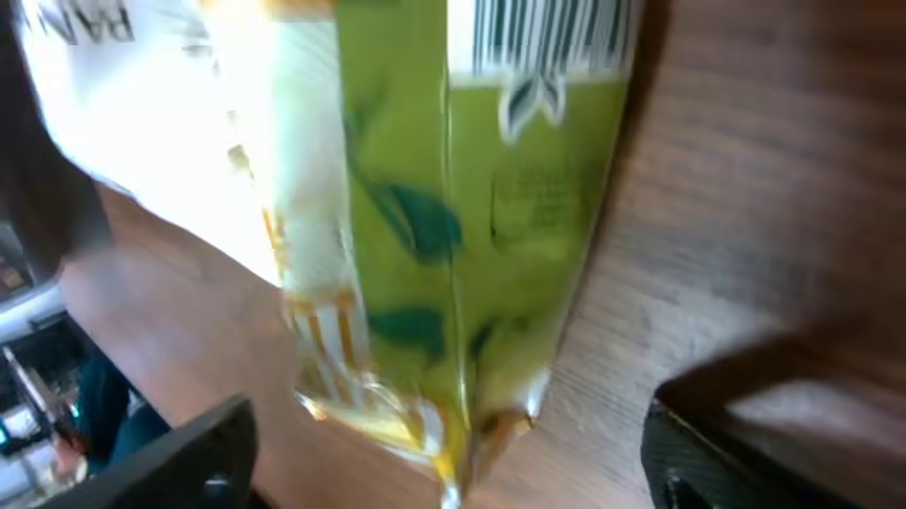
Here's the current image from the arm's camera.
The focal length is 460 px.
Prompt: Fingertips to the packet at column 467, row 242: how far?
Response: Estimated at 47 mm.

